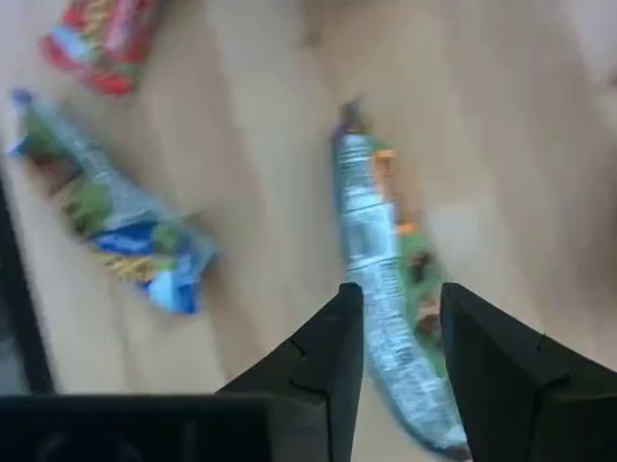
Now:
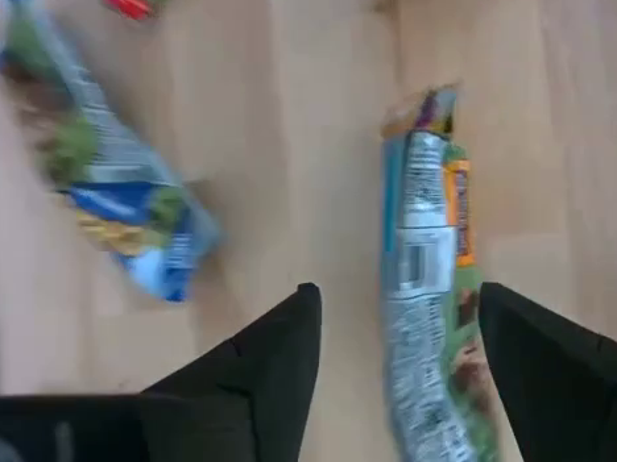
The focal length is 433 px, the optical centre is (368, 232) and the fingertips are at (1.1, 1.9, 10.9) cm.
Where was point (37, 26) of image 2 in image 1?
[47, 120]
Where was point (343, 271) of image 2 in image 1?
[318, 261]
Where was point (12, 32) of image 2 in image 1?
[29, 128]
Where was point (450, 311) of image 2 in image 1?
[402, 272]
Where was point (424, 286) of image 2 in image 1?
[374, 255]
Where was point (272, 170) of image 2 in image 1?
[247, 190]
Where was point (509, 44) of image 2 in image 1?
[412, 46]
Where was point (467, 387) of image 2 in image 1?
[430, 332]
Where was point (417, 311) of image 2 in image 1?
[372, 276]
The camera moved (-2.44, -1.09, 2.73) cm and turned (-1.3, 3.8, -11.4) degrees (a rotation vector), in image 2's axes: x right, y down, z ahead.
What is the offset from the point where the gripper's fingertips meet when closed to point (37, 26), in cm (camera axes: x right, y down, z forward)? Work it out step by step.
In image 1: (47, 120)
Lens distortion: small
Corrected for the turn = (47, 120) rotated by (1.3, -3.8, 11.4) degrees = (29, 35)
Disparity in y = 35 - 26 = 9 px, too small to triangulate
Depth by eye ≈ 15.2 cm
Right of the camera ≈ -11.8 cm
Down from the camera ≈ -7.3 cm
Offset = (right, down, depth) - fingertips = (-11.8, -7.3, 15.2) - (1.1, 1.9, 10.9) = (-12.9, -9.2, 4.3) cm
Would the fingertips close on that exact spot? no
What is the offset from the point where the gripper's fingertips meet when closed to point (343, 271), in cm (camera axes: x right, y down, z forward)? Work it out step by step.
In image 1: (318, 261)
Lens distortion: small
Corrected for the turn = (318, 261) rotated by (1.3, -3.8, 11.4) degrees = (285, 238)
Disparity in x = 285 - 343 = -58 px
Pixels from centre = 285 - 368 = -83 px
Depth = (focal length × move right - pixels from centre × move ahead) / disparity = (433 × (-2.44) - (-83) × 2.73) / (-58) = (-1056.52 - (-226.59)) / (-58) = -829.93 / (-58) = 14.3 cm
Right of the camera = (x - centre x) × depth / focal length = (343 - 368) × 14.3 / 433 = -0.8 cm
Down from the camera = (y - centre y) × depth / focal length = (271 - 232) × 14.3 / 433 = 1.3 cm
Offset = (right, down, depth) - fingertips = (-0.8, 1.3, 14.3) - (1.1, 1.9, 10.9) = (-1.9, -0.6, 3.4) cm
Would the fingertips close on that exact spot? no
